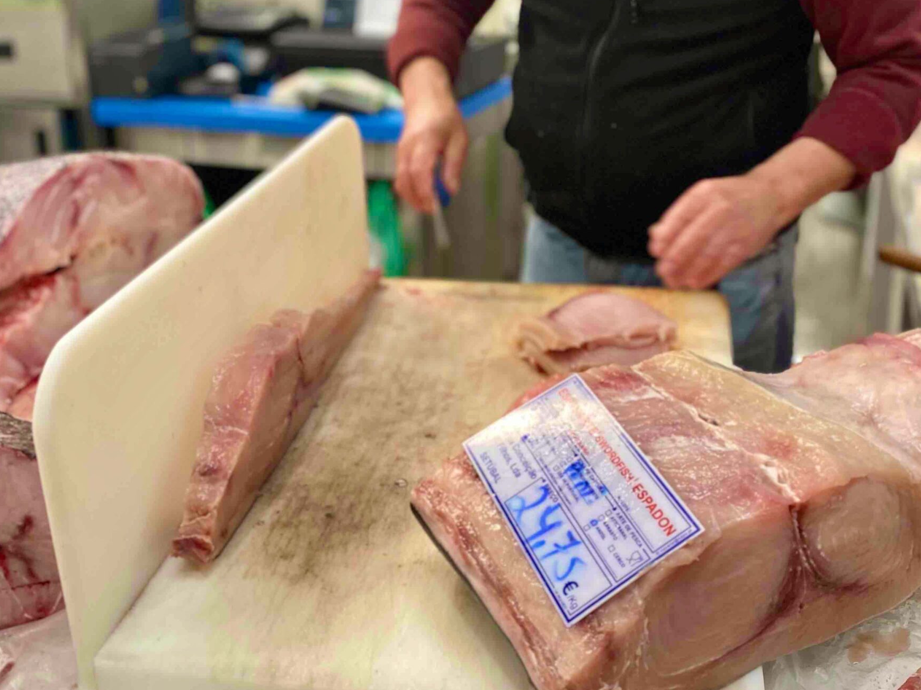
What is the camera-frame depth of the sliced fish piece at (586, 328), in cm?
146.8
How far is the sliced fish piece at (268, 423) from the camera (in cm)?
116.0
